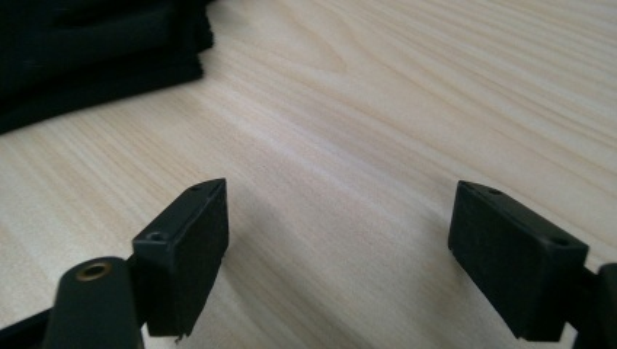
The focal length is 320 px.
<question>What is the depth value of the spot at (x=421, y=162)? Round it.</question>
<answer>The spot at (x=421, y=162) sits about 0.12 meters away.</answer>
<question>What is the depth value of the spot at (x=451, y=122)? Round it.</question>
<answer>The spot at (x=451, y=122) sits about 0.13 meters away.</answer>
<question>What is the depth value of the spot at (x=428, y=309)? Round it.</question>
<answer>The spot at (x=428, y=309) sits about 0.10 meters away.</answer>
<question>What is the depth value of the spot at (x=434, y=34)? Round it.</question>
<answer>The spot at (x=434, y=34) sits about 0.15 meters away.</answer>
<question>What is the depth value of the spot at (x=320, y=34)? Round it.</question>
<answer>The spot at (x=320, y=34) sits about 0.15 meters away.</answer>
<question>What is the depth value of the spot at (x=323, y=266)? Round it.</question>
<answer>The spot at (x=323, y=266) sits about 0.10 meters away.</answer>
